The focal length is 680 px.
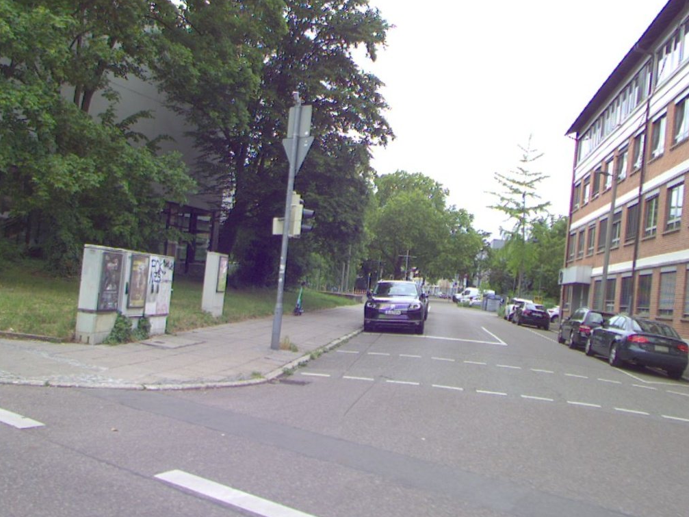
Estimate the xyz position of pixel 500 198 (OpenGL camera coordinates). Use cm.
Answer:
(1179, 432, -5197)

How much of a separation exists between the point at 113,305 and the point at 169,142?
23552 mm

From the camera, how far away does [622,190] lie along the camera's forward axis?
39.1 meters

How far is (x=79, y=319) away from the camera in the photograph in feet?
34.0

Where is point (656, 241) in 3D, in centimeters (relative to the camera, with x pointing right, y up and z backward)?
(1449, 74, -3205)

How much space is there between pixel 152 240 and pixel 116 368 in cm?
2030

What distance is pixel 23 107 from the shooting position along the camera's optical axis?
12925mm

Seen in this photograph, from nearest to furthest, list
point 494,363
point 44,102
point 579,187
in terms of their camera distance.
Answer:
1. point 44,102
2. point 494,363
3. point 579,187

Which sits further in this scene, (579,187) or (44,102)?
(579,187)

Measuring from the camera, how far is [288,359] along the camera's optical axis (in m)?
12.1

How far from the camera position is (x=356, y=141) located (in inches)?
1262

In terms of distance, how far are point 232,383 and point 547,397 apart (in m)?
5.11

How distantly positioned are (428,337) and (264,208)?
12.8 m

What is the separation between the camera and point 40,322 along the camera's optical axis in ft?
34.7

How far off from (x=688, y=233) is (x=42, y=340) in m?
26.0

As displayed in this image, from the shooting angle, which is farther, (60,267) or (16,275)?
(60,267)

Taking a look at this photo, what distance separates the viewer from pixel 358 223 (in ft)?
95.5

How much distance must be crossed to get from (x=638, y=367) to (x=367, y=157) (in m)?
14.4

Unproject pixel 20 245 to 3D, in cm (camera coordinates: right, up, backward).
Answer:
(-1307, 49, -2675)

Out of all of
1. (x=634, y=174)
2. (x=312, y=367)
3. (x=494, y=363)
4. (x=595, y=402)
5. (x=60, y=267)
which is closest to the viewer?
(x=595, y=402)

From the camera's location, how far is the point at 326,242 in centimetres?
2841

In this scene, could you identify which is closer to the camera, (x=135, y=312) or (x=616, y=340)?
(x=135, y=312)

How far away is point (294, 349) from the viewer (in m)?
13.4
